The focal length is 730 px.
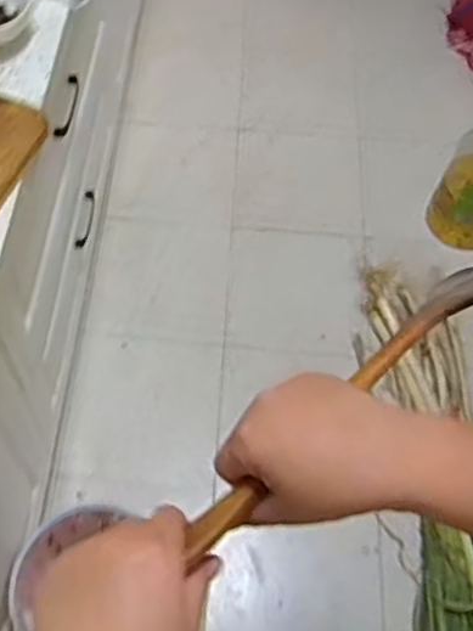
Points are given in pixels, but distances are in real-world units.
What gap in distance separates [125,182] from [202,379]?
559 millimetres

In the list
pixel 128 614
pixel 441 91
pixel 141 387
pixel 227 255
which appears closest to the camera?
pixel 128 614

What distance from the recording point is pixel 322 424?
0.404m

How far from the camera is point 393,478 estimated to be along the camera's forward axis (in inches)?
14.99

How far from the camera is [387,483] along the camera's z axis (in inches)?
15.03

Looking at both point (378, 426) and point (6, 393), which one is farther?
point (6, 393)

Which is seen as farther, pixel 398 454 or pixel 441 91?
pixel 441 91

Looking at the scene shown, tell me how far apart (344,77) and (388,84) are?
0.402 ft

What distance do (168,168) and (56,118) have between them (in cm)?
81.1

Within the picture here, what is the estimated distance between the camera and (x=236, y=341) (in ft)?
5.318

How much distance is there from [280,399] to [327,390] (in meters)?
0.027

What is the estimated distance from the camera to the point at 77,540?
1.142 m

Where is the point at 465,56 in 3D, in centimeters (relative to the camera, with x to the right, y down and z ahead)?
(66.2, -75.8, 215.6)

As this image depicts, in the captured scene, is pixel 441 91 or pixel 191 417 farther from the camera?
pixel 441 91

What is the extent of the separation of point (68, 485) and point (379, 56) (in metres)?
1.521

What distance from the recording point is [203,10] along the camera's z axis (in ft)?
6.697

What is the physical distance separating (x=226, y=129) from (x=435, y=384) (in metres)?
0.821

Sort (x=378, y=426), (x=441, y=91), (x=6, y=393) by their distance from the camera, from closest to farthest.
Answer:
(x=378, y=426)
(x=6, y=393)
(x=441, y=91)

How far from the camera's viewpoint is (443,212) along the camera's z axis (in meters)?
1.804

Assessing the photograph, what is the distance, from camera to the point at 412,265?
70.24 inches

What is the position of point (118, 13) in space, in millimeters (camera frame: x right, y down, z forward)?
(-292, -753, 1741)

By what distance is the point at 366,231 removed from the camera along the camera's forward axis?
70.09 inches

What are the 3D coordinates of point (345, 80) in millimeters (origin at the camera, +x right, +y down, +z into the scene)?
(310, -671, 2079)
